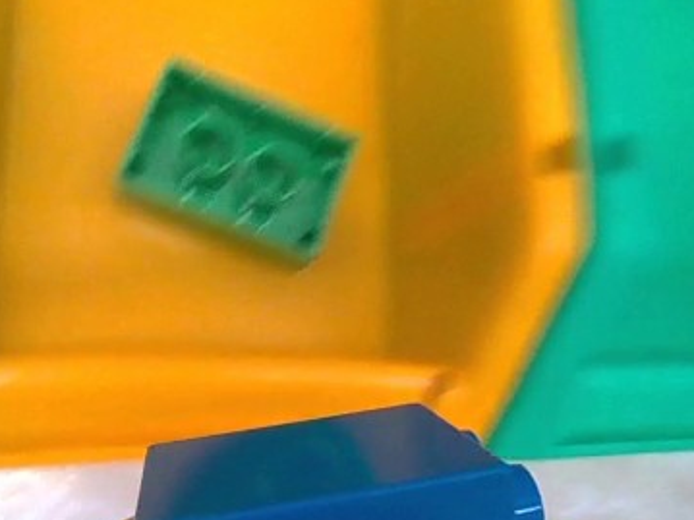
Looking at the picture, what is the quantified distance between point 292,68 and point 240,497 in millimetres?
151

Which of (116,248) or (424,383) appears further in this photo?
(116,248)

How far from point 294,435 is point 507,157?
0.073m

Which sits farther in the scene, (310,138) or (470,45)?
(310,138)

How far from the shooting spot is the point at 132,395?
0.144 metres

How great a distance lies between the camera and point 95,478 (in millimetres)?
180

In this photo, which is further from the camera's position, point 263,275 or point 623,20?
point 263,275

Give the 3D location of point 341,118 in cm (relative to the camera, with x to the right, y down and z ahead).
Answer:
(-0.2, -3.8, 20.8)

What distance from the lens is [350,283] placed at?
20.0 cm

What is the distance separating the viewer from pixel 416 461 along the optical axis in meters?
0.081

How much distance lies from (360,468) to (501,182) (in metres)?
0.078

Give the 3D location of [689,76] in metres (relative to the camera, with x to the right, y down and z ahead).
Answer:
(0.107, -0.057, 0.240)

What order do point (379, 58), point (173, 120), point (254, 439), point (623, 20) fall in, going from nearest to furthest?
1. point (254, 439)
2. point (623, 20)
3. point (173, 120)
4. point (379, 58)

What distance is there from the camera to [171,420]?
150mm

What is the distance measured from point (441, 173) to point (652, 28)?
113 mm

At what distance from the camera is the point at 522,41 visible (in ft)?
0.455

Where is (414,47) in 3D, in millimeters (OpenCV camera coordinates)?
(17, -53, 193)

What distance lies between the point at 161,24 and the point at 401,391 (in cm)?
11.5

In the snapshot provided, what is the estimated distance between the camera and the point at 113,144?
0.628ft

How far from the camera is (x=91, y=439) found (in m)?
0.148

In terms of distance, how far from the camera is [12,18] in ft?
0.612

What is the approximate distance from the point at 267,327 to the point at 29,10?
0.099 metres

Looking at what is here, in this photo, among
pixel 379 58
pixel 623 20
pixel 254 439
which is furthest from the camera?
pixel 379 58
